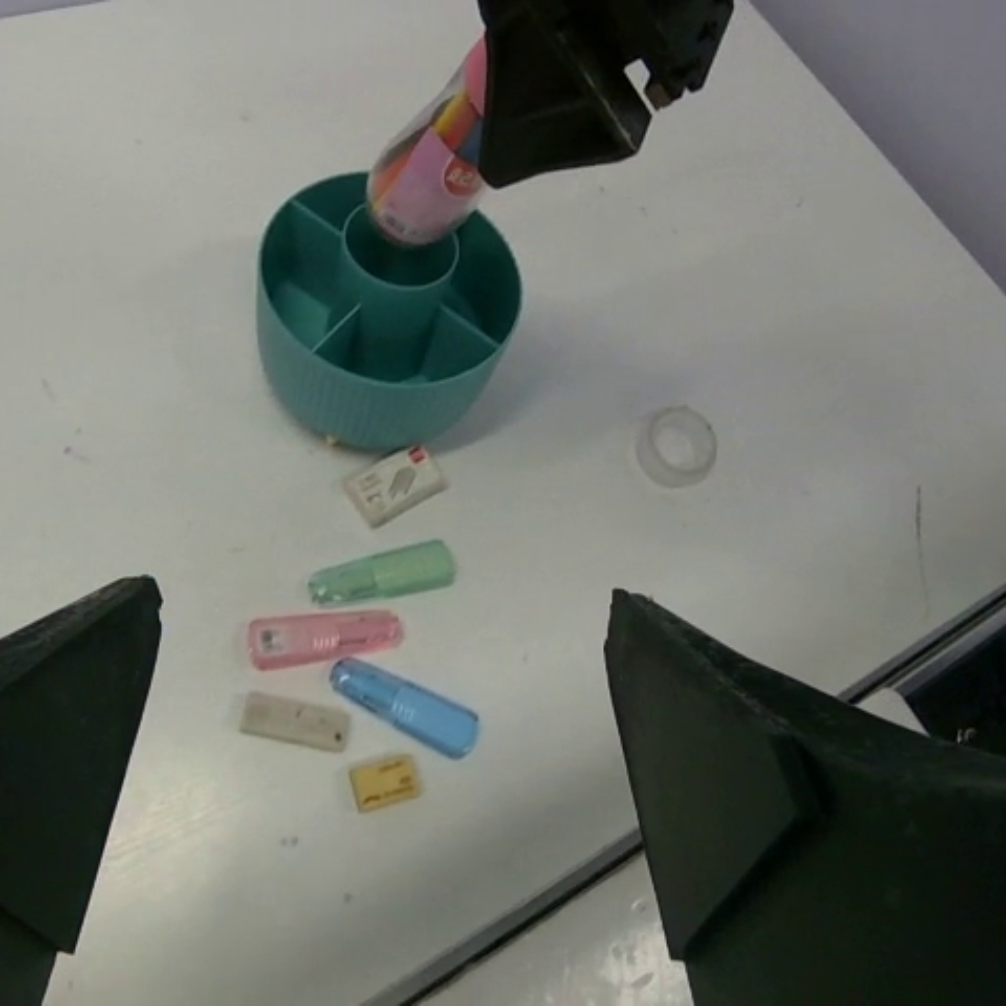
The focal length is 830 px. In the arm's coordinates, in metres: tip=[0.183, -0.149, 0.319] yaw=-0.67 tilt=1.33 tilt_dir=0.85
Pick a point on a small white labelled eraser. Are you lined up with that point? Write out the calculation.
Small white labelled eraser: pixel (403, 480)
Going straight down, the gripper lands at: (281, 794)
Offset right in the picture ≈ 0.058 m
Offset up in the picture ≈ 0.178 m
Picture right, in the arm's axes = (cos(yaw), sin(yaw)) = (cos(-0.67), sin(-0.67)) = (0.784, -0.621)
Picture up, in the arm's axes = (-sin(yaw), cos(yaw)) = (0.621, 0.784)
Move = offset right · picture right + offset up · picture up = 0.058 · (0.784, -0.621) + 0.178 · (0.621, 0.784) = (0.156, 0.104) m
Target = tip + move = (0.183, -0.149) + (0.156, 0.104) = (0.339, -0.045) m
Length of the move = √(0.156² + 0.104²) = 0.187 m
Lined up (within 0.02 m)? 0.187 ≥ 0.02, so no
